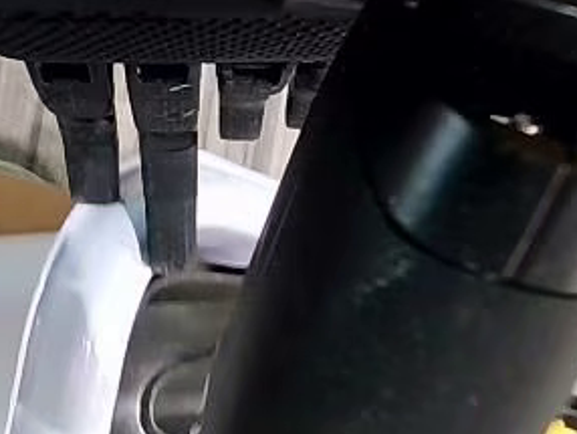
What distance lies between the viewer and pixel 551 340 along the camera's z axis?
6.8 cm

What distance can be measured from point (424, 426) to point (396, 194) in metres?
0.028

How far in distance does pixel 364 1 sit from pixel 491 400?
0.151 ft

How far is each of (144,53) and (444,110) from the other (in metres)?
0.052

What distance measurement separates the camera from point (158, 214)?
166mm

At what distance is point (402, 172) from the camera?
63mm

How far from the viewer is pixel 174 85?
13.3cm

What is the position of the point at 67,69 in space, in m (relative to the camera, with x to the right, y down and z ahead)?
(-0.045, -0.030, 0.118)

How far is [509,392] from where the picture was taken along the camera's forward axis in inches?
2.78

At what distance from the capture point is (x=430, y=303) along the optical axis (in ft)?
0.217

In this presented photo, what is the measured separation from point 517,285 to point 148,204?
0.117 meters

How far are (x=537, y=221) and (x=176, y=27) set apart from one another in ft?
0.171

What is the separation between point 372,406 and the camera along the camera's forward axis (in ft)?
0.239

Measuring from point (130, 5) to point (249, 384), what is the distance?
0.050 m

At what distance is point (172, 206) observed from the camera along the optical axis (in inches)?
6.44

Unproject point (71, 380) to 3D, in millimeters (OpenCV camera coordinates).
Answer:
(-66, 50, 183)

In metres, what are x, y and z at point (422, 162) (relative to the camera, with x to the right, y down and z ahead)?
(0.013, -0.005, 0.062)

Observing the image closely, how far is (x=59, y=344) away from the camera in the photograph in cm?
18.4
